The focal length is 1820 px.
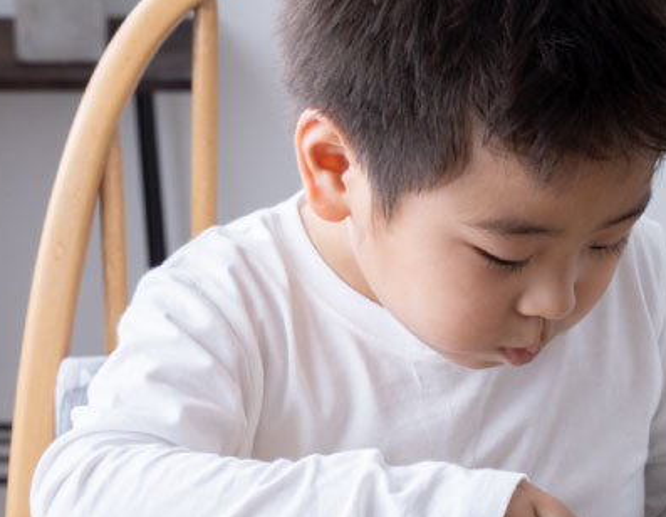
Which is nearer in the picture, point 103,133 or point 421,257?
point 421,257

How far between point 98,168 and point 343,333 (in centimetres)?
23

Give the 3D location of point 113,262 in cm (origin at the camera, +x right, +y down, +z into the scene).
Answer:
(-16, 0, 135)

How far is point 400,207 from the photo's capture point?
1.01m

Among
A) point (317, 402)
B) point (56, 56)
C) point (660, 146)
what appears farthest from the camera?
point (56, 56)

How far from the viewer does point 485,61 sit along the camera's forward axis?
95cm

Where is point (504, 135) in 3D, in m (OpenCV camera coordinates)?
(0.09, -0.06, 0.95)

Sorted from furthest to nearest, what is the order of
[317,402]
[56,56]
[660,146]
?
[56,56], [317,402], [660,146]

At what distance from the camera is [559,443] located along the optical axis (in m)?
1.19

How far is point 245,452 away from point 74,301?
0.55 ft

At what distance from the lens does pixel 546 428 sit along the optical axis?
1191mm

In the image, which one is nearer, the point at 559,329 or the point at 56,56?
the point at 559,329

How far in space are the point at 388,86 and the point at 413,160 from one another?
4 centimetres

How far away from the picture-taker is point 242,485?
996mm

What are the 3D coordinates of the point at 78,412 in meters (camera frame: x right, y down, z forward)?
(-0.16, 0.10, 1.13)

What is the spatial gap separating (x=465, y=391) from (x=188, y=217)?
1.04 meters

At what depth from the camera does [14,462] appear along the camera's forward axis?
123 cm

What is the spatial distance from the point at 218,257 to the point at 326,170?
0.45 ft

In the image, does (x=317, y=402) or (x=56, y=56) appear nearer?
(x=317, y=402)

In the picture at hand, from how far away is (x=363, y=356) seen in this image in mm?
1165

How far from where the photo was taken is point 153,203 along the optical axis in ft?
6.78

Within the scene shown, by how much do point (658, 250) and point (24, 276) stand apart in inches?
45.2

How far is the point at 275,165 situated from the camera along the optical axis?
2.19m
